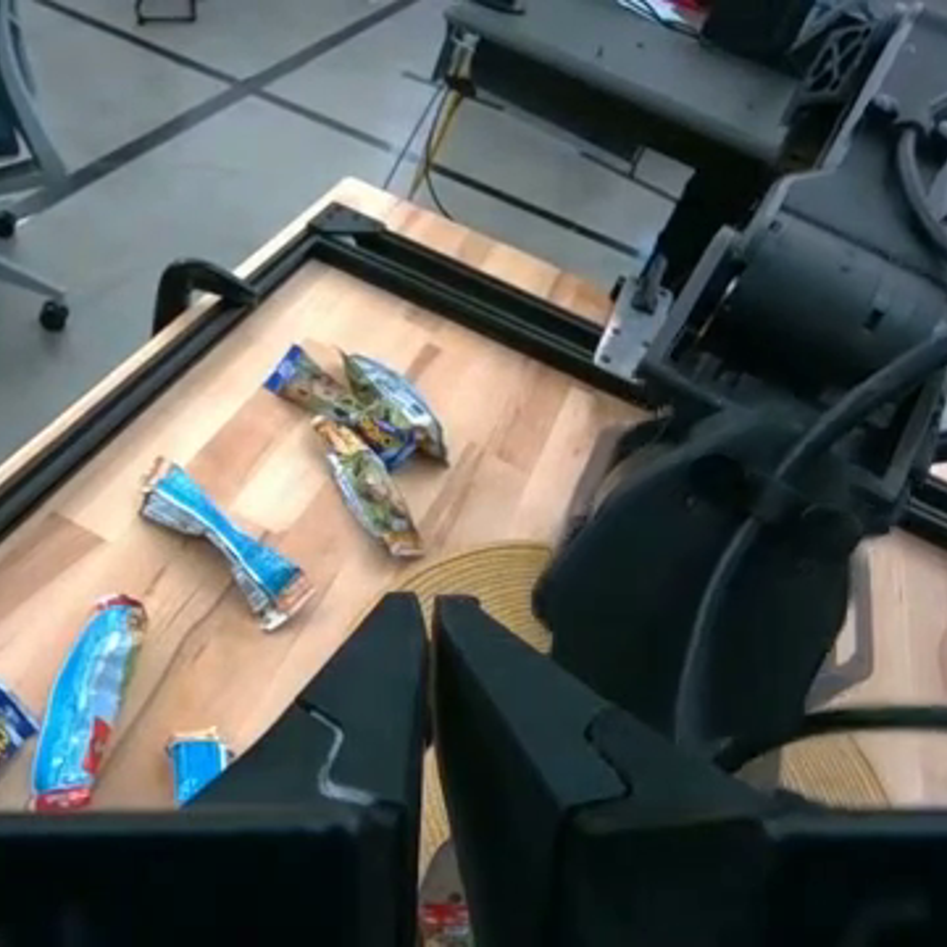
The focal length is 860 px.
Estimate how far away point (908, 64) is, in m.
0.335
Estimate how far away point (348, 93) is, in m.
3.209
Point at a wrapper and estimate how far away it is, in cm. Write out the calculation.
Pixel: (88, 693)
Edges: (51, 692), (116, 714)
Apparent size = √((116 - 51)² + (714 - 692)²) = 69 px
Actual size ≈ 3.5 cm
Distance = focal length · actual size / apparent size = 860 · 3.5 / 69 = 43.6 cm
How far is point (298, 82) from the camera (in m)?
3.161
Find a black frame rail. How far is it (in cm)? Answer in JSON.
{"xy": [345, 240], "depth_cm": 81.8}
